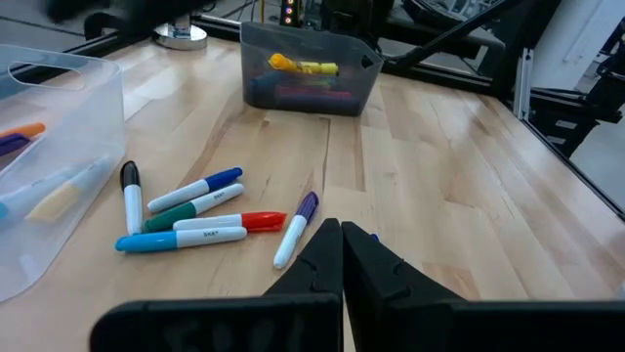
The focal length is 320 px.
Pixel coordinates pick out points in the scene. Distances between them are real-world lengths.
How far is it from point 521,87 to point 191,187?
0.689 metres

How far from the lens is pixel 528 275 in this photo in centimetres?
30.3

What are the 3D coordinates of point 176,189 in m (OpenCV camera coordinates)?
(-0.133, 0.010, 0.303)

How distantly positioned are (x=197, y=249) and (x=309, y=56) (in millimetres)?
302

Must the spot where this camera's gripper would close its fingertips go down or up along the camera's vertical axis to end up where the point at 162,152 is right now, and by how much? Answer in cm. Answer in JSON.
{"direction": "up", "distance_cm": 4.9}

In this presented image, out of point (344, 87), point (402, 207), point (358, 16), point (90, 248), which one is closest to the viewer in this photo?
point (90, 248)

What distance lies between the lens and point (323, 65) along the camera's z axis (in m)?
0.434

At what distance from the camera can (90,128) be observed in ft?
0.854

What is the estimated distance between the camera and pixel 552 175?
0.481 meters

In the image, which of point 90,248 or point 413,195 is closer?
point 90,248

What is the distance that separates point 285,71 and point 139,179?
0.801ft

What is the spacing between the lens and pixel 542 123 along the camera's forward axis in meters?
0.715

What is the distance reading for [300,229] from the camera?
277mm

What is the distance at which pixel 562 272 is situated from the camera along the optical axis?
315 millimetres

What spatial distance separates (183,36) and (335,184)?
468 mm

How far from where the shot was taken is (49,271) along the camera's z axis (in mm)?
213

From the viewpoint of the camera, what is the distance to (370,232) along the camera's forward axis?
309mm

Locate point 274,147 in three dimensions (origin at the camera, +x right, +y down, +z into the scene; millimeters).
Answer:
(-50, -39, 394)

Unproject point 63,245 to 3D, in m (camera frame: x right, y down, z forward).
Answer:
(-0.185, 0.049, 0.230)

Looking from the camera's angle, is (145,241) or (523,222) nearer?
(145,241)

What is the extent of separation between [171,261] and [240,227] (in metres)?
0.058

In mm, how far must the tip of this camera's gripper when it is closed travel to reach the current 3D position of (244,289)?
145

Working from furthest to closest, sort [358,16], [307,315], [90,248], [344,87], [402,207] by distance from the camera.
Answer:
[358,16], [344,87], [402,207], [90,248], [307,315]

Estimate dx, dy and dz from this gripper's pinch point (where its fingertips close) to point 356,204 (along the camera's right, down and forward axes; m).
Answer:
(0.034, 0.009, 0.229)

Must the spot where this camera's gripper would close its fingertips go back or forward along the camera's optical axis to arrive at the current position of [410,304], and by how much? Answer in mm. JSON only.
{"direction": "back", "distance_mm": 54}

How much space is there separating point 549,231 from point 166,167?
1.433ft

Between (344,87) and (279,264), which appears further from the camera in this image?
(344,87)
